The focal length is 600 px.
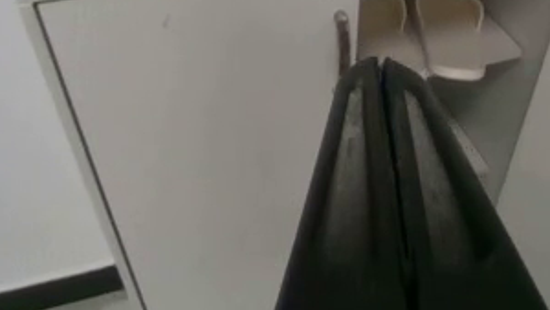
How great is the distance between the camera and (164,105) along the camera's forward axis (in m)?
0.508

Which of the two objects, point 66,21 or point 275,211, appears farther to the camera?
point 275,211

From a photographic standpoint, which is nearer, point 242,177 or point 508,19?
point 242,177

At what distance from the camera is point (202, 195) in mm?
604

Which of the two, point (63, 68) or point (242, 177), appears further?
point (242, 177)

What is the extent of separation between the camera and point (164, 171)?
56.4 centimetres

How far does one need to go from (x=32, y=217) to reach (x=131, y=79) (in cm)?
60.1

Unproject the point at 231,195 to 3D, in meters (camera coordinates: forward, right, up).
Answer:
(0.619, -0.042, -0.040)

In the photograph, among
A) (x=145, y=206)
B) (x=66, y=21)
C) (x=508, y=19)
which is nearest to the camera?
(x=66, y=21)

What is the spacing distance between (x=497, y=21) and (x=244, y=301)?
48.5 centimetres

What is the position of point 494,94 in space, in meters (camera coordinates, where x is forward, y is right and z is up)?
(0.800, 0.304, 0.083)

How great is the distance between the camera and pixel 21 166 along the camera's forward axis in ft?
3.001

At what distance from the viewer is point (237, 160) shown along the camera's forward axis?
58.5 cm

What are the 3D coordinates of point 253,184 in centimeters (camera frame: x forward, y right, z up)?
(62.0, -2.0, -2.9)

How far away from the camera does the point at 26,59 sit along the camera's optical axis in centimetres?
78.3

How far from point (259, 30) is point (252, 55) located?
2.6 cm

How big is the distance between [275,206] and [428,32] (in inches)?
11.02

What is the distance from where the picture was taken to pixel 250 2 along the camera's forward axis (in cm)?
46.4

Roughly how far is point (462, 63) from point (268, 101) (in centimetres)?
26.1

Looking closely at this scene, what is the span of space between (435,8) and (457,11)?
0.028 metres

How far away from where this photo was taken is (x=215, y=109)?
1.736 feet

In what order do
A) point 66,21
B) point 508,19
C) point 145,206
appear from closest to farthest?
point 66,21 → point 145,206 → point 508,19

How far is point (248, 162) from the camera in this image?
59.1cm
